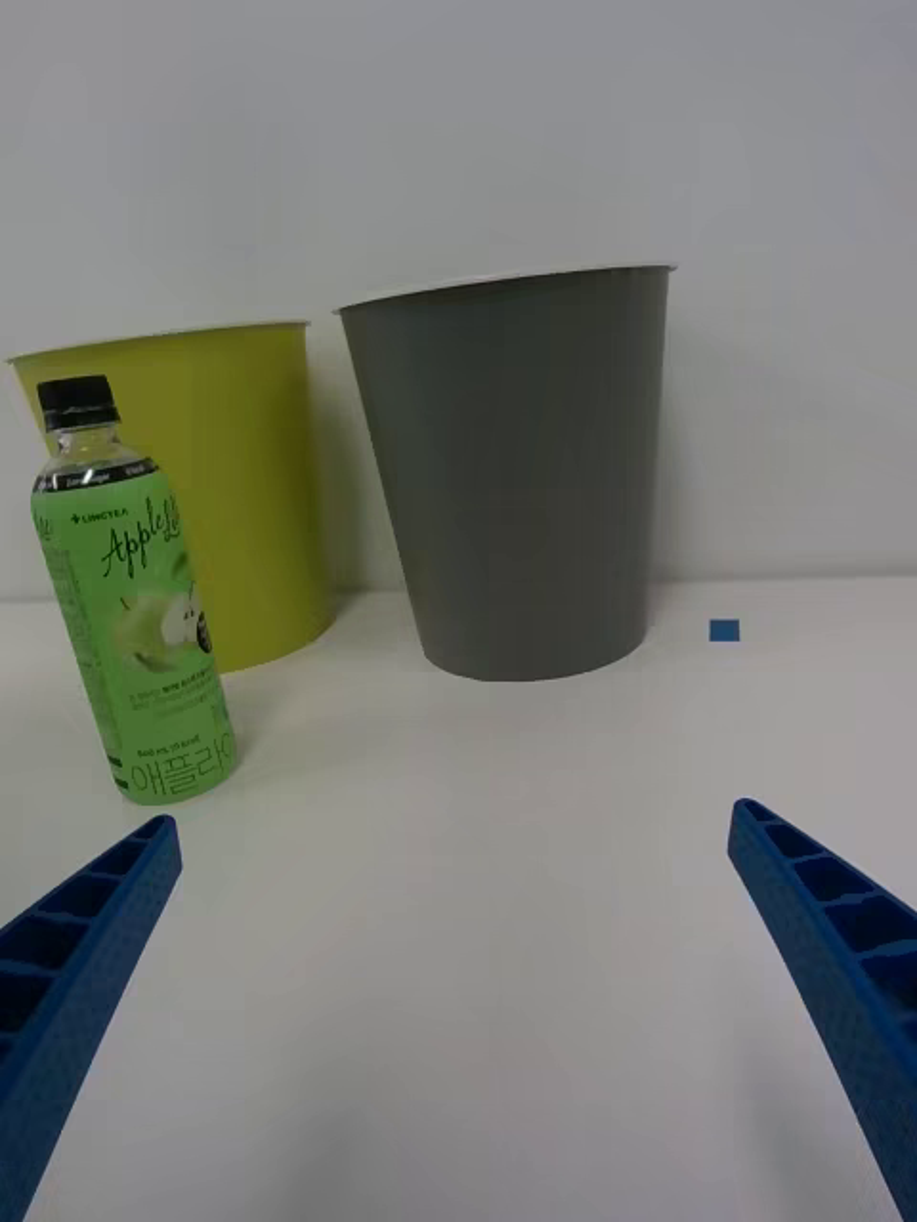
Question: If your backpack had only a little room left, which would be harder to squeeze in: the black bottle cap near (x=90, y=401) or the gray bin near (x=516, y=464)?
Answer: the gray bin

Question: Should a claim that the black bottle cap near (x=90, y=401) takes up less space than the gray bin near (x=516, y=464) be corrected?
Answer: no

